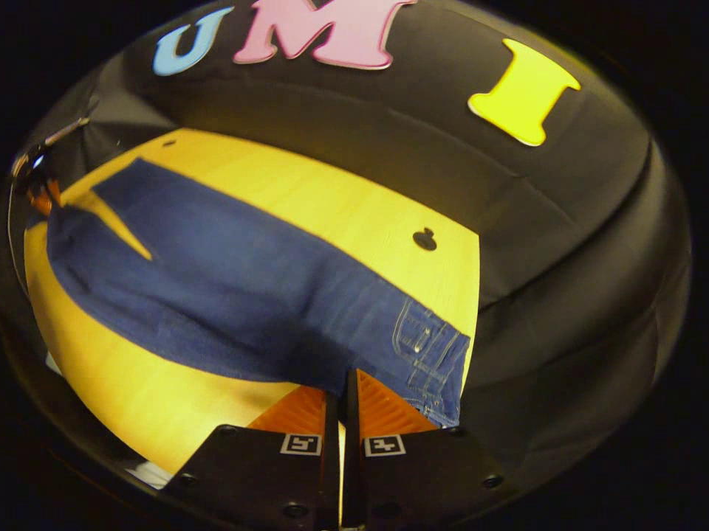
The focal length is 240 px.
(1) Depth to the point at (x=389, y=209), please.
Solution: About 48.8 centimeters.
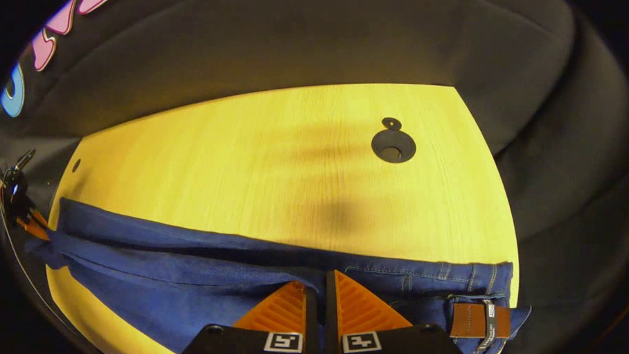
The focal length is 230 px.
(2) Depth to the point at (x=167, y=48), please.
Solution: About 19.7 centimeters.
